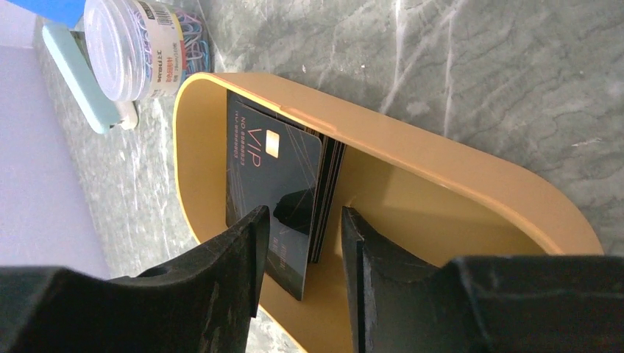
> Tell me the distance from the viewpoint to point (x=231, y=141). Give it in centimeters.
~16.4 centimeters
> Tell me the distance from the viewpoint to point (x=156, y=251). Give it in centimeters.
~38.8 centimeters
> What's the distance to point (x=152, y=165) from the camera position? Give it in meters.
~0.326 meters
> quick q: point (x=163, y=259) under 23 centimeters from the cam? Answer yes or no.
No
